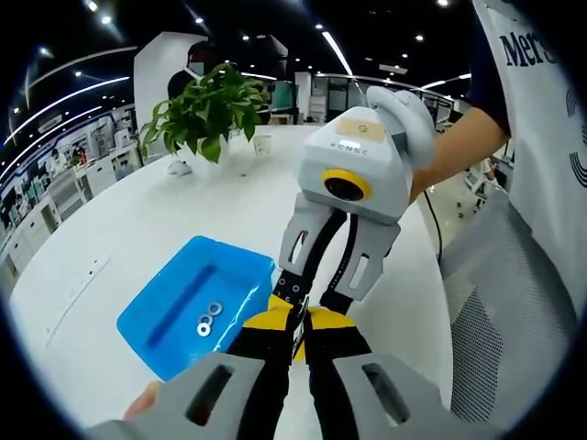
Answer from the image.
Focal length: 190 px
**Compute the depth of the table at pixel (184, 211) in camera coordinates. (Unit: mm) Digits only.**
390

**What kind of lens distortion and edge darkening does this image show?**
The image has a wide-angle fisheye look, with curved lines and dark corners.

**Pixel (275, 241) vs pixel (178, 292): is the first one nearer the camera? Reply YES or NO.**
NO

**What is the distance between the camera and pixel (277, 56), in mm? Digits only.**
1275

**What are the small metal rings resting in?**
The small metal rings are resting in the blue tray.

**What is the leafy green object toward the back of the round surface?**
A potted plant

